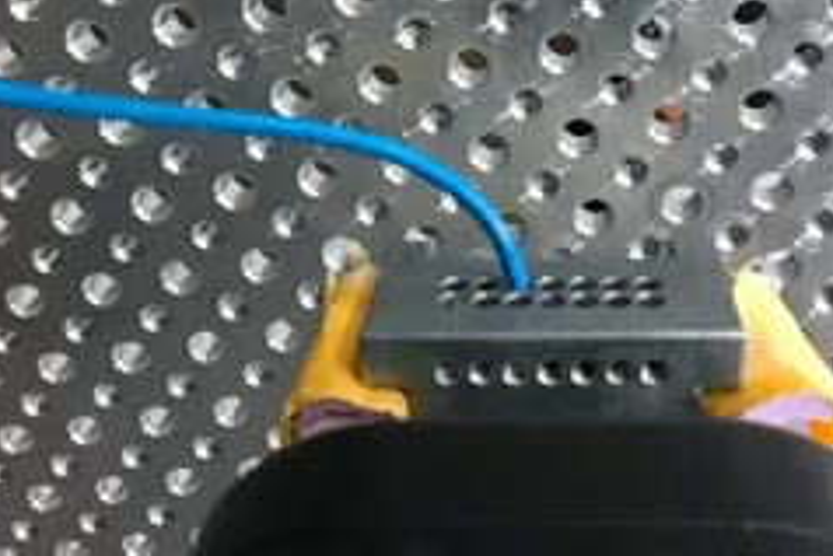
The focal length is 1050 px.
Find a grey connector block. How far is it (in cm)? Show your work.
Location: (607, 344)
Endpoints: (365, 339), (743, 339)
Size in the image = 743 - 365 = 378 px
Actual size: about 4.0 cm
Depth = focal length * actual size / size in the image = 1050 * 4.0 / 378 = 11.1 cm
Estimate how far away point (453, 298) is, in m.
0.12
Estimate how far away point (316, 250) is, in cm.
24.8
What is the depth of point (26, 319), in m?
0.26
